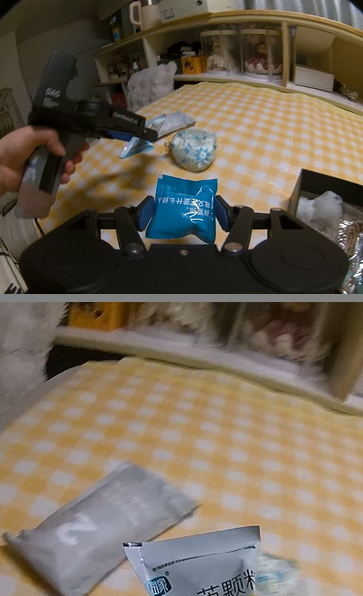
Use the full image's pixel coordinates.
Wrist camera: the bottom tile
Is the spot at pixel (212, 328) more than 1600mm from where the picture was taken?

no

Any idea how far the spot at pixel (212, 328) is from the grey wipes pack at (100, 532)? I need it in mm.

approx. 514mm

how far apart the spot at pixel (105, 390) and the spot at pixel (120, 541)
I need it in mm.

approx. 275mm

Work out how far the spot at pixel (171, 333) is from the camera's viewpoint. I need it in mm.

approx. 668mm

Give me the depth of the grey wipes pack at (100, 532). I need it in mm.

approx. 267mm

So is the spot at pixel (120, 541) further from the camera than 130mm, would you say?

yes

Please estimate how far the spot at pixel (46, 454) lies from the spot at pixel (31, 578). I need it in mm.

approx. 143mm

